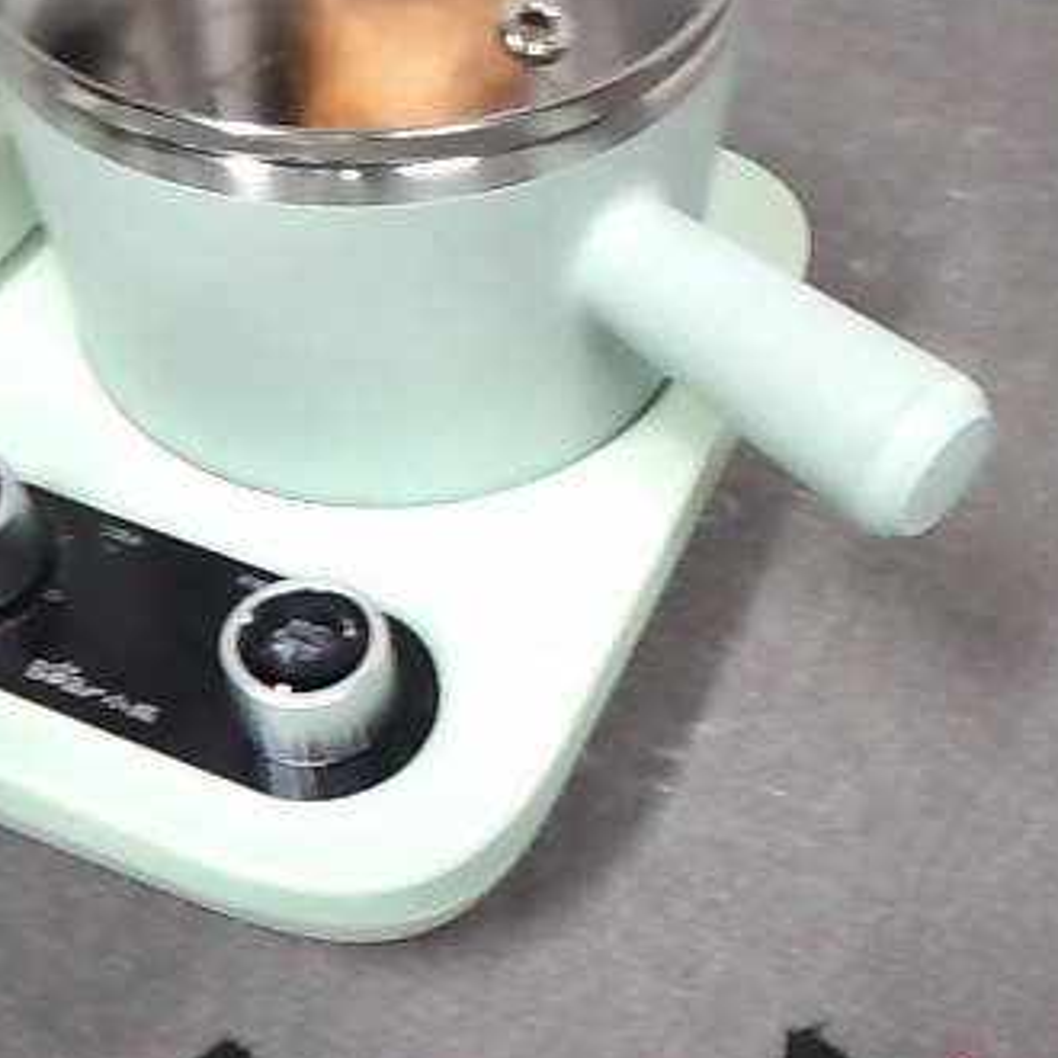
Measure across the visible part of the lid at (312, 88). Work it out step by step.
Physical size ≈ 12.5 cm
Opposite edges: (17, 88), (684, 88)
Apparent size = 684 - 17 = 667 px
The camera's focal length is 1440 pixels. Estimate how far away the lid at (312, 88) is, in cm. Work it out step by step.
Distance from the camera = focal length * physical size / apparent size = 1440 * 12.5 / 667 = 27.0 cm
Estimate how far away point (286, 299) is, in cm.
27.8
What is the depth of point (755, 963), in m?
0.32
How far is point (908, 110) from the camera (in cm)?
50.9
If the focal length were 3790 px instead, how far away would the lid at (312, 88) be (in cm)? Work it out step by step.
Distance from the camera = focal length * physical size / apparent size = 3790 * 12.5 / 667 = 71.0 cm
